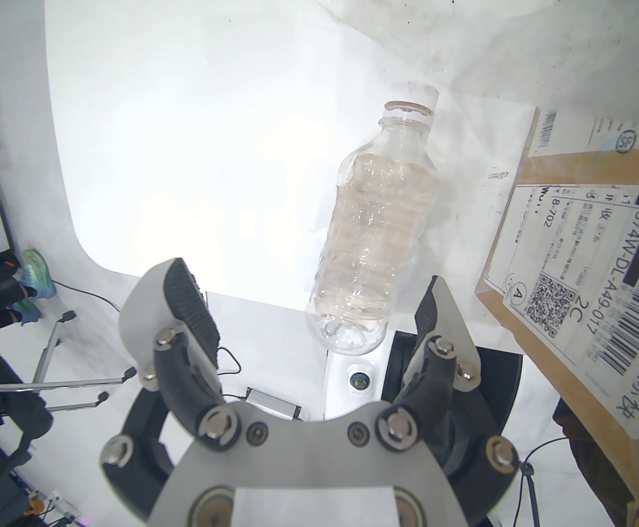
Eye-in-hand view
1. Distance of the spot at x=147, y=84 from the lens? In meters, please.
Measured from the camera, the spot at x=147, y=84 is 0.199 meters away.
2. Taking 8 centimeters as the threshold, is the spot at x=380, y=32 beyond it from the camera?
Yes
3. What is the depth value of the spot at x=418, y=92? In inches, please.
In this image, the depth of the spot at x=418, y=92 is roughly 6.4 inches.
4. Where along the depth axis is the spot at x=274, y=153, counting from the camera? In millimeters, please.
The depth of the spot at x=274, y=153 is 199 millimeters.
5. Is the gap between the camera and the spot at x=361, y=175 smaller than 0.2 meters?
Yes
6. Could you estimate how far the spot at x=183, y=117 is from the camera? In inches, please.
The camera sees the spot at x=183, y=117 at a depth of 8.0 inches.
